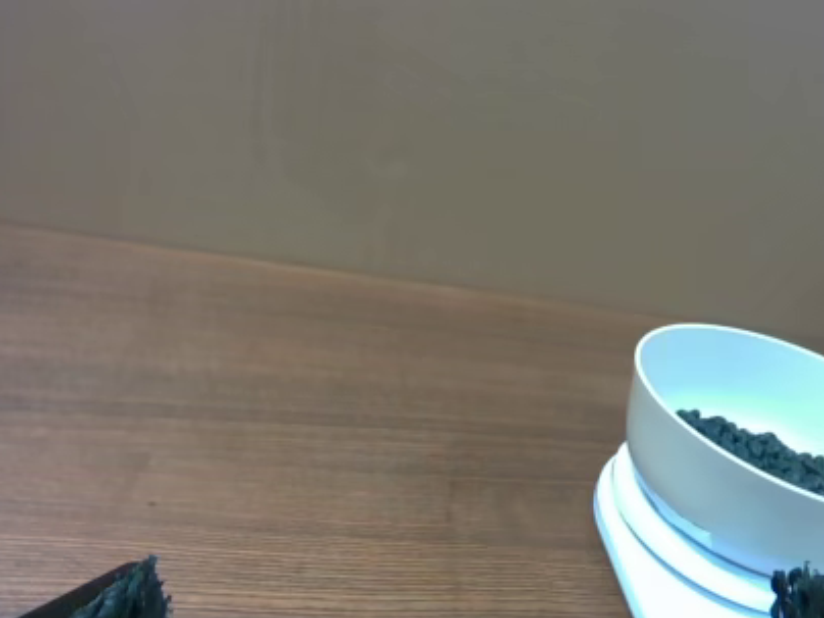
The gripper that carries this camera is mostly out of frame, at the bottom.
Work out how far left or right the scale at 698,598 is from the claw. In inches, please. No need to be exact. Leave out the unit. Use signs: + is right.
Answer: +4
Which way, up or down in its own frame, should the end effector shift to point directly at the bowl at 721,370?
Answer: down
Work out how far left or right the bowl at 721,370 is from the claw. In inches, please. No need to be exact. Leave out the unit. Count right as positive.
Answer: +6
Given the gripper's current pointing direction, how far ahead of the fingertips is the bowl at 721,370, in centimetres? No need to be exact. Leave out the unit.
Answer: 30
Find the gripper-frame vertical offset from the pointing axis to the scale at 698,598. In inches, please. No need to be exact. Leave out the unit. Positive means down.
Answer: +6
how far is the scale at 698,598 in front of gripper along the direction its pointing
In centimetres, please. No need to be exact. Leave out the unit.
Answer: 16
